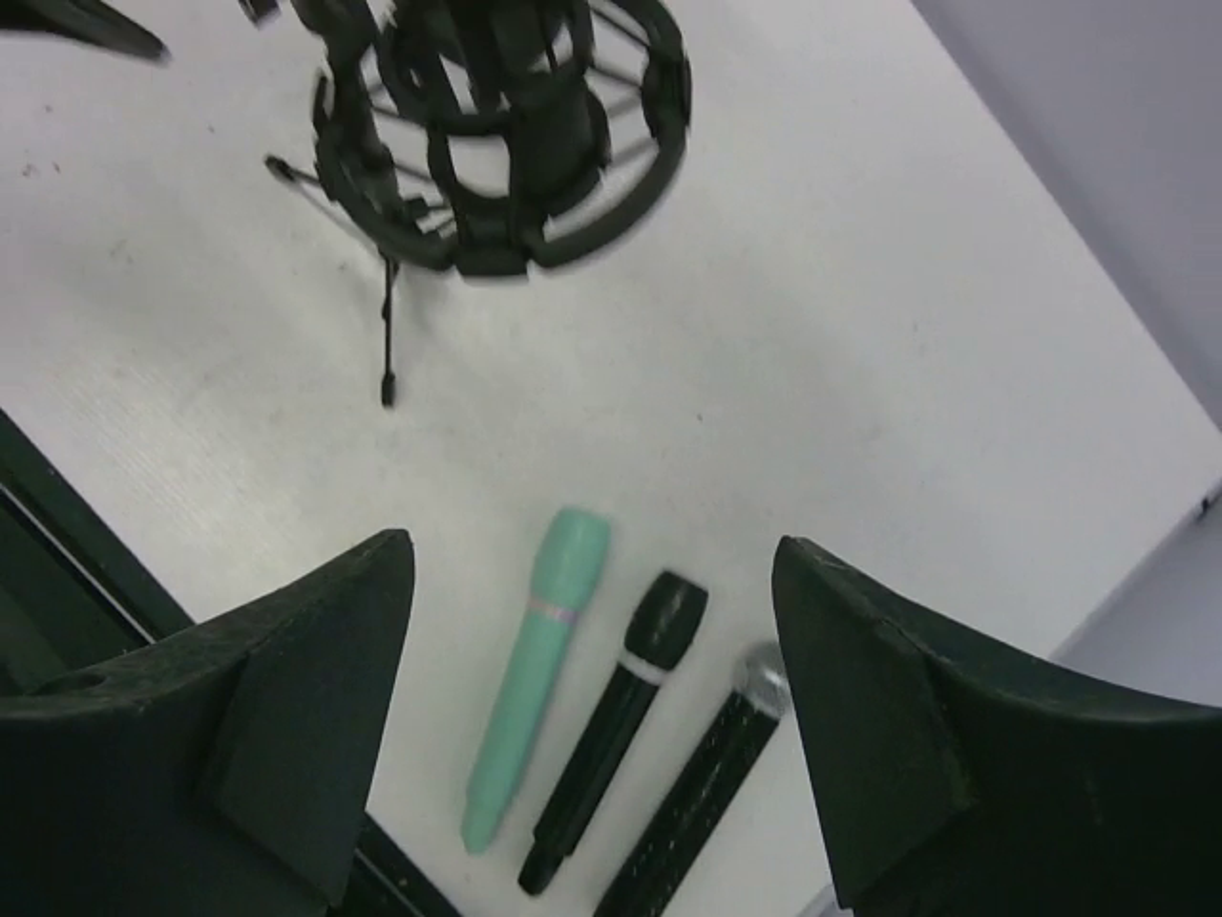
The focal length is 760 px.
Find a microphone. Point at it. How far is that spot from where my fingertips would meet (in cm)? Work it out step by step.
Where the fingertips would meet: at (592, 550), depth ≈ 14.9 cm
Microphone: at (728, 753), depth ≈ 50.7 cm
Ahead = object depth - fingertip depth = 50.7 - 14.9 = 35.8 cm
Right of the fingertips ≈ 8.5 cm
Down from the fingertips ≈ 18.3 cm
Distance = √(ahead² + right² + down²) = √(35.8² + 8.5² + 18.3²) = 41.1 cm
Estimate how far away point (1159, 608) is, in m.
0.617
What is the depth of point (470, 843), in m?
0.493
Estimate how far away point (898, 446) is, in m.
0.577
